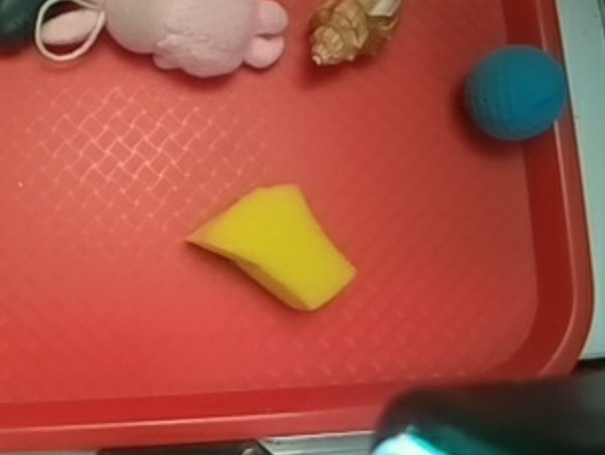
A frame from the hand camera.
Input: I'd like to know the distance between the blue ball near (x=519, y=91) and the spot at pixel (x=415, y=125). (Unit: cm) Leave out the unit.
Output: 4.5
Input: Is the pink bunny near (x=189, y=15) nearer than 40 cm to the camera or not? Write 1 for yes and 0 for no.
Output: 1
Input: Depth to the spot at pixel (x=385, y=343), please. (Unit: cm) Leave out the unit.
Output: 30.1
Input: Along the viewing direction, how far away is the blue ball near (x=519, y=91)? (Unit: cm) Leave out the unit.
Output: 29.5
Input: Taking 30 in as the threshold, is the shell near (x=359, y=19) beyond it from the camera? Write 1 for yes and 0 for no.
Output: 0
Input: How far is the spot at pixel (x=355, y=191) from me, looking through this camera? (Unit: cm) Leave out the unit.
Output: 30.5
